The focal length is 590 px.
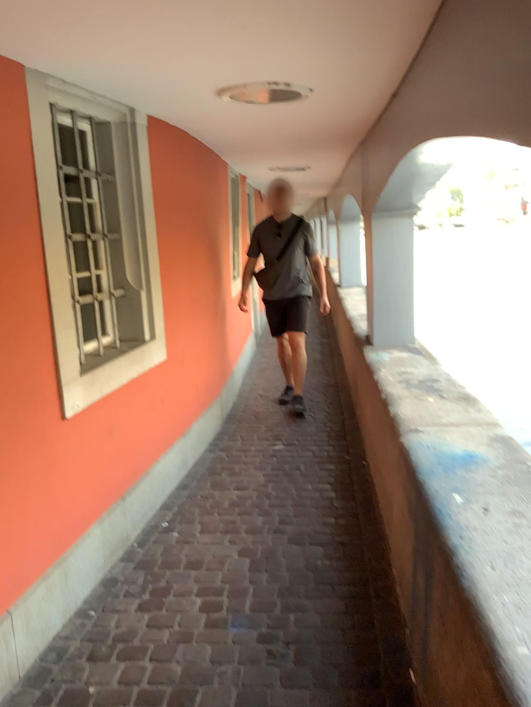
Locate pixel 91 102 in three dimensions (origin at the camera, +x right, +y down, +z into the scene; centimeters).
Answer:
(-73, -105, 248)

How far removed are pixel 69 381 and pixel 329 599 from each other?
1.30 m

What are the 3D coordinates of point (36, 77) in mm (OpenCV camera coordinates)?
(-820, -976, 2102)

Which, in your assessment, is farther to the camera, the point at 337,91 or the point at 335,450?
the point at 335,450

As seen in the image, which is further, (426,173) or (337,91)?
(426,173)

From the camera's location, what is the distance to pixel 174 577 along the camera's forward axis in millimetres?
2457

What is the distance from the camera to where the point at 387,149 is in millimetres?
2363

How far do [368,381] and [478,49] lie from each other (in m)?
2.35

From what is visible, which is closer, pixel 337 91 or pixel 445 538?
pixel 445 538

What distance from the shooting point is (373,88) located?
2.30m

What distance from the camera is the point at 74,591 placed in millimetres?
2285

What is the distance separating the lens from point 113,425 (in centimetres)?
264

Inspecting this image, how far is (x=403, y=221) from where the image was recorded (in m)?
3.67

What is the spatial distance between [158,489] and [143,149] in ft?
5.62

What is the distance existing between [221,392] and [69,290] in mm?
2274

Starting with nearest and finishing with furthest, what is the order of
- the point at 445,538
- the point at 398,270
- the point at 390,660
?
the point at 445,538
the point at 390,660
the point at 398,270

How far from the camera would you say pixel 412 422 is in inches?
93.8

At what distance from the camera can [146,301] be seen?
303cm

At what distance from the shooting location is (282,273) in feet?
14.8

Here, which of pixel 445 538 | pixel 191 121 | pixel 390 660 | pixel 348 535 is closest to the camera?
pixel 445 538

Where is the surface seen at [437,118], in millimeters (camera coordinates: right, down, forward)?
(454, -621, 1577)

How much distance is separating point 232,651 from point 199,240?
253cm

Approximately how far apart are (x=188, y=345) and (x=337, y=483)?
47.9 inches
